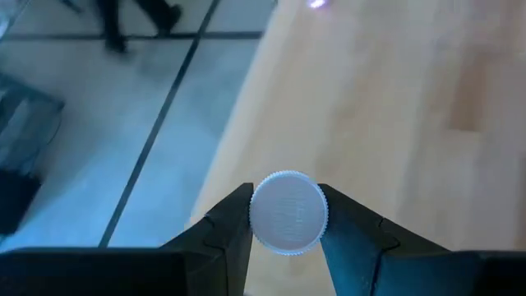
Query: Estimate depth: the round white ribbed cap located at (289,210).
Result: Roughly 8.2 centimeters.
